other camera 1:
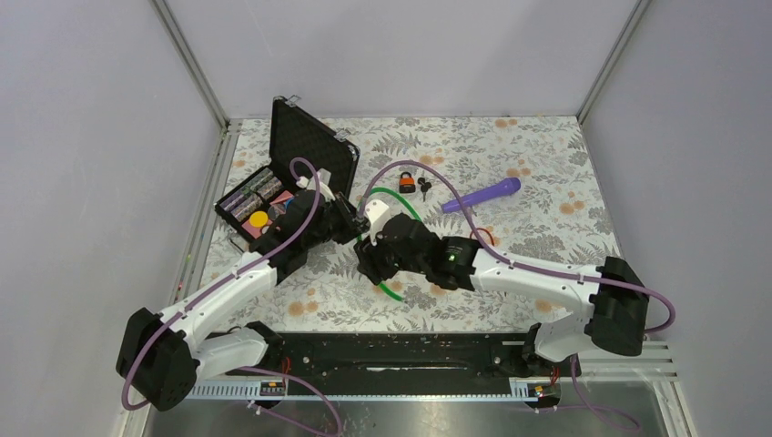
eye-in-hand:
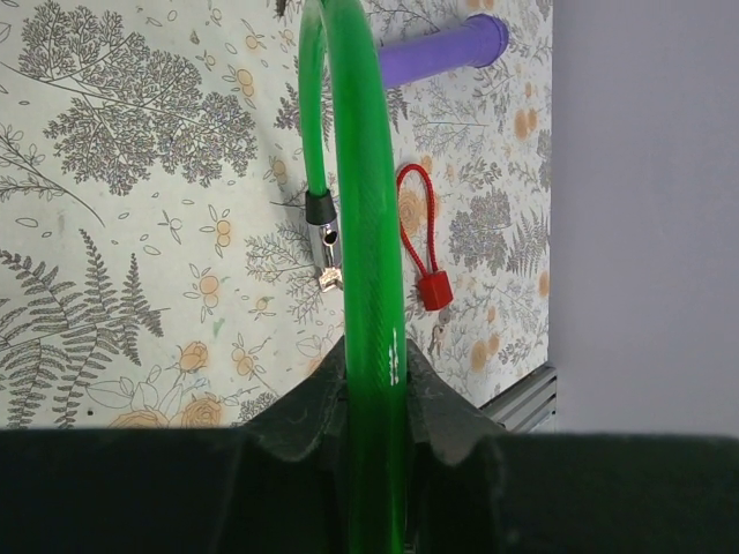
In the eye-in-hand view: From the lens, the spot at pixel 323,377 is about 4 in away.
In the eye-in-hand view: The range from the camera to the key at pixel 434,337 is 20 in.
